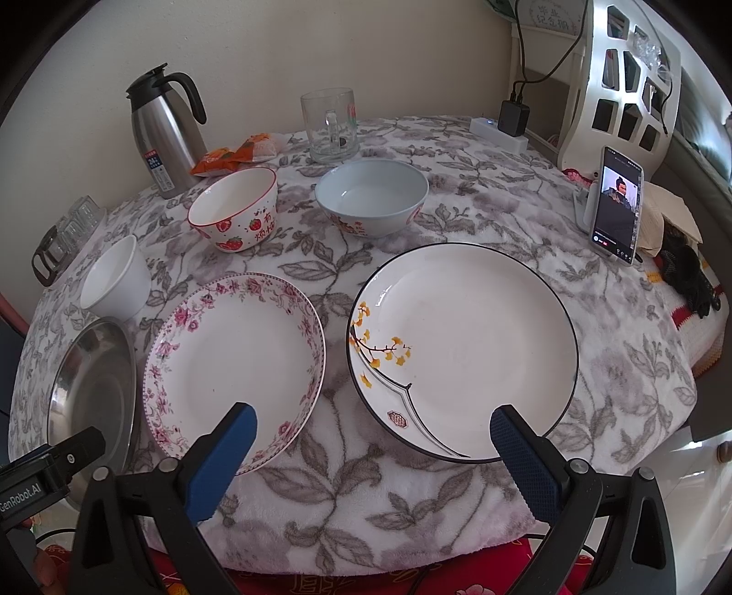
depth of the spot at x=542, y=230 283 mm
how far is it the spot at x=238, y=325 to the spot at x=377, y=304 130 mm
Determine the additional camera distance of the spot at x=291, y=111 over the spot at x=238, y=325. 225 mm
